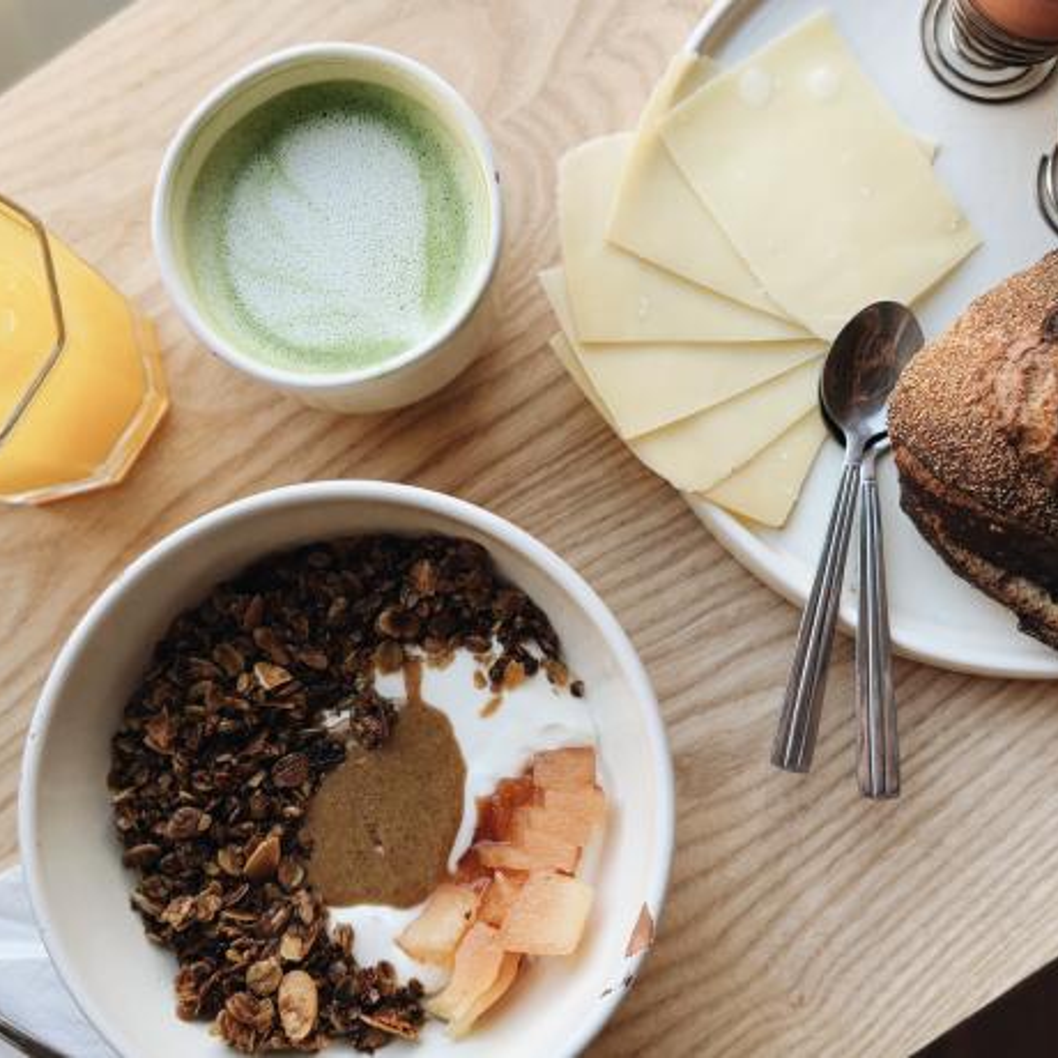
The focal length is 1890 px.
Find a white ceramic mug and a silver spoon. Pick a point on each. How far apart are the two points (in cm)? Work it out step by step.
White ceramic mug: at (244, 100), depth ~ 47.7 cm
Silver spoon: at (859, 426), depth ~ 49.3 cm
Gap across the image ~ 17.8 cm
Depth gap = 49.3 - 47.7 = 1.6 cm
Total distance = sqrt(gap across the image**2 + depth gap**2) = sqrt(17.8**2 + 1.6**2) = 17.9 cm
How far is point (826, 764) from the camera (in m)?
0.499
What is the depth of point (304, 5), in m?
0.516
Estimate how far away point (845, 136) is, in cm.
49.9
